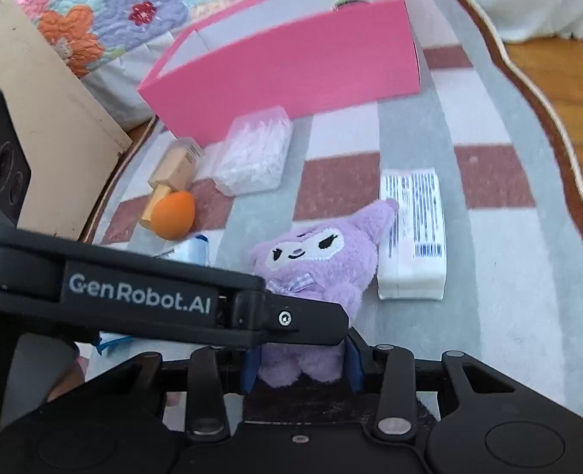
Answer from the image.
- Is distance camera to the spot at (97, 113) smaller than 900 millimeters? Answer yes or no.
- Yes
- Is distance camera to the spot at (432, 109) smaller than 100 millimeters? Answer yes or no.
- No
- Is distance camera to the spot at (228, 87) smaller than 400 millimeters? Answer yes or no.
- Yes
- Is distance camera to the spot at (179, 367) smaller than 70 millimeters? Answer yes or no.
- No
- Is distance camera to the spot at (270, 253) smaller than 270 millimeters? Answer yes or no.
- Yes
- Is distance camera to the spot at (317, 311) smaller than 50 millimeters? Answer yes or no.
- No
